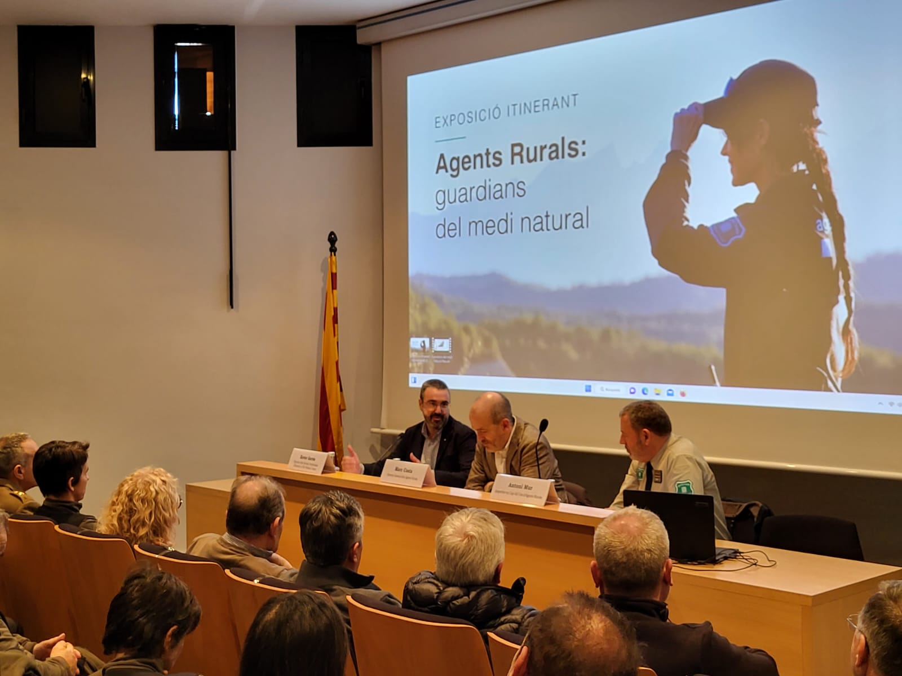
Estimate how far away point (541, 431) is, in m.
3.855
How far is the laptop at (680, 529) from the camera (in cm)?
287.7
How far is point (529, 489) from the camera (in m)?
3.539
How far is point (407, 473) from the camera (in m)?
4.090
